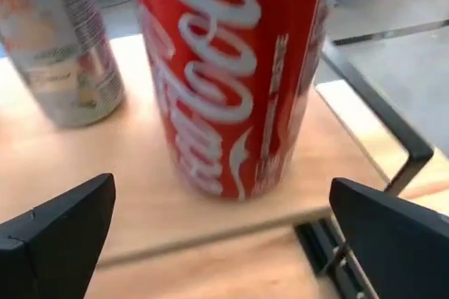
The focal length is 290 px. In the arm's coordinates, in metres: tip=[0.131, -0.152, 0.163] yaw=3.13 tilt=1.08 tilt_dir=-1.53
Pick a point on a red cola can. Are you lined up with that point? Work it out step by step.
Red cola can: at (237, 75)
Where the gripper would land if lowered straight down: (231, 232)
Gap right in the image ≈ 0.003 m
Gap up in the image ≈ 0.012 m
Image right, in the arm's axes = (cos(yaw), sin(yaw)) = (cos(3.13), sin(3.13)) = (-1.000, 0.012)
Image up, in the arm's axes = (-sin(yaw), cos(yaw)) = (-0.012, -1.000)
Move = gap right · image right + gap up · image up = 0.003 · (-1.000, 0.012) + 0.012 · (-0.012, -1.000) = (-0.003, -0.012) m
Target = tip + move = (0.131, -0.152) + (-0.003, -0.012) = (0.128, -0.164) m
Distance to move = √((-0.003)² + (-0.012)²) = 0.012 m
Lined up (within 0.02 m)? 0.012 < 0.02, so yes
